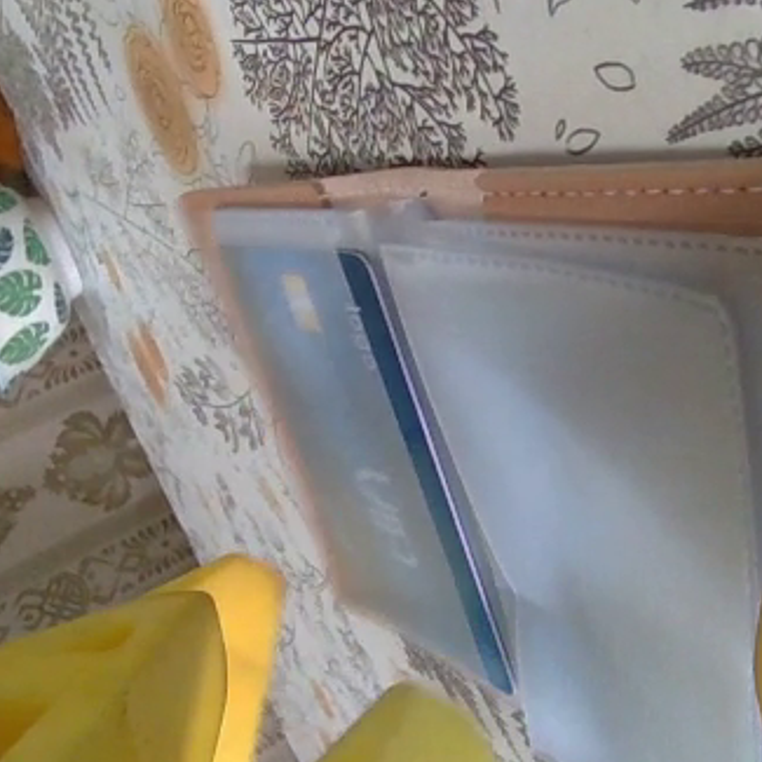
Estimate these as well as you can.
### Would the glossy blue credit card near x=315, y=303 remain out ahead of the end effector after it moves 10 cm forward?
nope

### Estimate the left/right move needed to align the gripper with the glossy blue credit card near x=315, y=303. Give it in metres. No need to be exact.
left by 0.03 m

